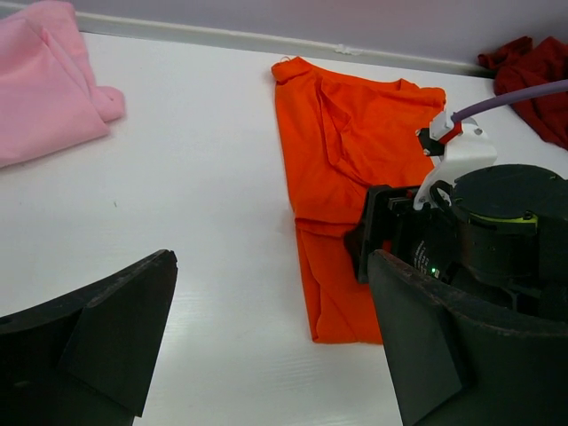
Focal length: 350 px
<question>Question for the scene: gripper goes 70 cm ahead in its facing direction — is the pink shirt at pixel (x=45, y=89) still beyond it? True or false?</question>
<answer>false</answer>
<question>how much distance between gripper fingers and the orange shirt at pixel (x=334, y=293)
Give it in centimetres. Answer in a sentence.</question>
<answer>That's about 25.0 cm.</answer>
<question>How big is the sideways gap from the hand to the pink shirt at pixel (x=45, y=89), and which way (centimetres)? Answer in a sentence.</question>
<answer>That's 26.3 cm to the left.</answer>
